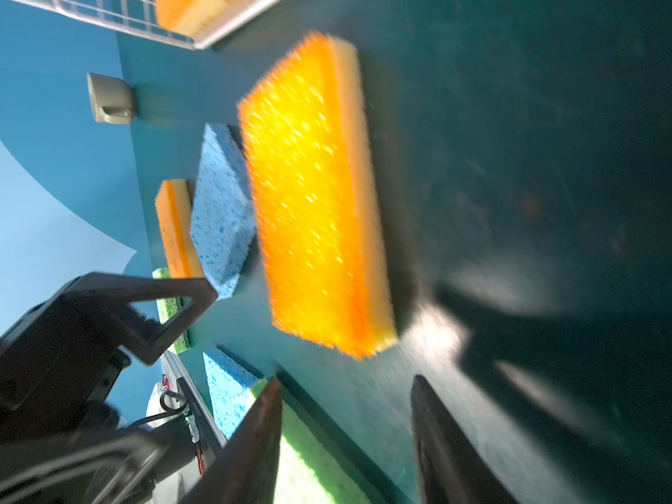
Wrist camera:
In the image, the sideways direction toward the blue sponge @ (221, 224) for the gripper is left.
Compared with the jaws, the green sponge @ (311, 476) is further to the left in the image.
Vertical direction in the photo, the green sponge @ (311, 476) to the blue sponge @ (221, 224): up.
